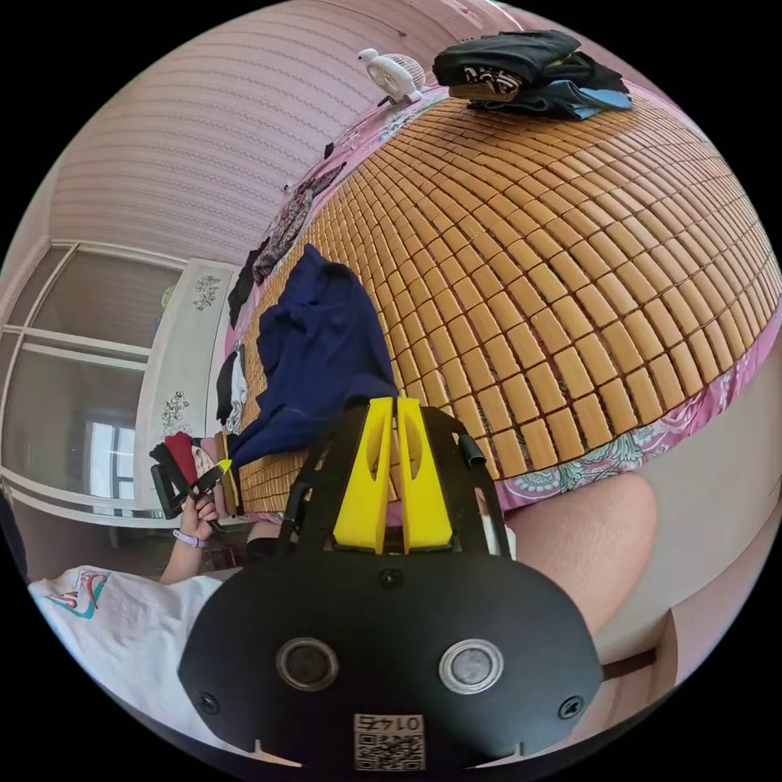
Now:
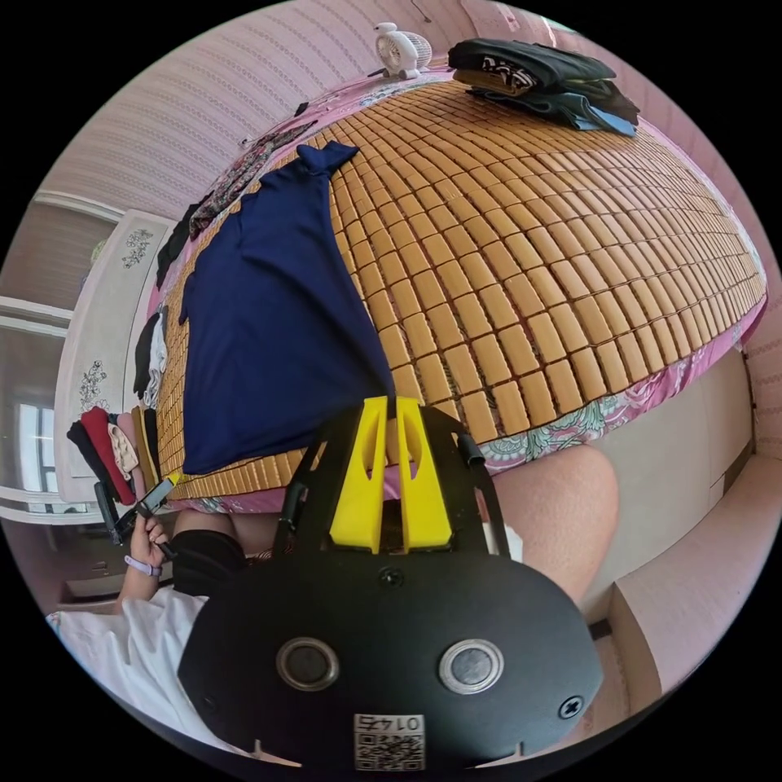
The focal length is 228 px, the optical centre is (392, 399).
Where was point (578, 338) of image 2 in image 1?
[606, 369]
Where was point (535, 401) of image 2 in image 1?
[562, 438]
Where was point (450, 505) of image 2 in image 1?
on the gripper
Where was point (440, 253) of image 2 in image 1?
[469, 297]
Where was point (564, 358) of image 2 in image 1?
[592, 392]
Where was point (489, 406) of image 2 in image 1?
[518, 443]
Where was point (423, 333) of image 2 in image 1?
[458, 377]
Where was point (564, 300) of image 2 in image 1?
[591, 330]
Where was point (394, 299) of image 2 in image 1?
[433, 346]
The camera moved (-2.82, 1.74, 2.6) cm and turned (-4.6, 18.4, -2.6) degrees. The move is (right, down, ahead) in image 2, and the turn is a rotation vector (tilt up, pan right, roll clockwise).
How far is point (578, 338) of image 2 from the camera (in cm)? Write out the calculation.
Match in image 1: (606, 369)
Lens distortion: too large to triangulate
Estimated depth ~ 12.7 cm
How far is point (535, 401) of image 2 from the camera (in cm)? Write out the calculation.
Match in image 1: (562, 438)
Lens distortion: too large to triangulate
Estimated depth ~ 13.9 cm
